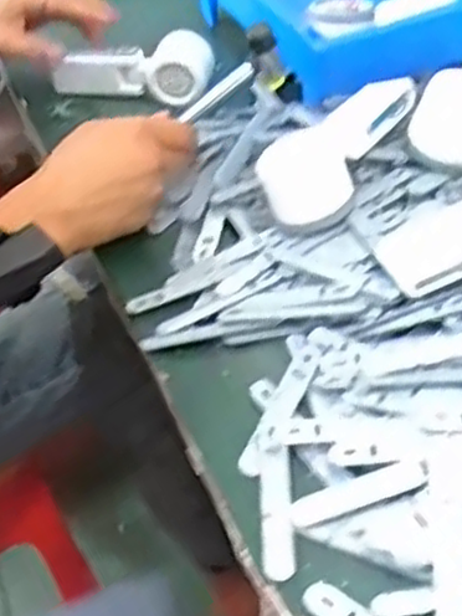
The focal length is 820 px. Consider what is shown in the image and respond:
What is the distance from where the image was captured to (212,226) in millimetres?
625

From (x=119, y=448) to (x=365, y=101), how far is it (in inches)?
18.00

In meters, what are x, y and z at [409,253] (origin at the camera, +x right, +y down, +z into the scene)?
(0.115, -0.035, 0.538)

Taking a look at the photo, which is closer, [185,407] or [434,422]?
[434,422]

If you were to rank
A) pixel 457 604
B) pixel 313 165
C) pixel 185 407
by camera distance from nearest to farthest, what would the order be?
1. pixel 457 604
2. pixel 185 407
3. pixel 313 165

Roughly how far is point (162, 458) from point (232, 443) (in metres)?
0.451

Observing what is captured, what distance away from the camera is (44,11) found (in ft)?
2.569

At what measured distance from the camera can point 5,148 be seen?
134.4 centimetres

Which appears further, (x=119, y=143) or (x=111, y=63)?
(x=111, y=63)

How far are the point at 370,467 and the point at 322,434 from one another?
0.035 metres

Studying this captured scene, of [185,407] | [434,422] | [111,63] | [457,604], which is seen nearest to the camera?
[457,604]

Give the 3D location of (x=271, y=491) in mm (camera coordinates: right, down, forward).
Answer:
(21, 99, 451)

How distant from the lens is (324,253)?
574 millimetres

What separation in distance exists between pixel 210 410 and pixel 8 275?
15.3 cm

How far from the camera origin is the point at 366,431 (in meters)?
0.468

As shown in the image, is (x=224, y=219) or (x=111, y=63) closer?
(x=224, y=219)

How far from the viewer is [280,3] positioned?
3.030ft

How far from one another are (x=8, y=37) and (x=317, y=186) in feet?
1.296

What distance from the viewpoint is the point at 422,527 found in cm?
41.7

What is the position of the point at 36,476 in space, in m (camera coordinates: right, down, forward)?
(-0.204, 0.176, 0.856)

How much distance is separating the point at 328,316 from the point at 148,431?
40.8 centimetres

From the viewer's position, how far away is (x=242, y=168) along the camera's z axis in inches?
25.62

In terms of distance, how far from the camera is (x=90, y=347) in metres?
0.742
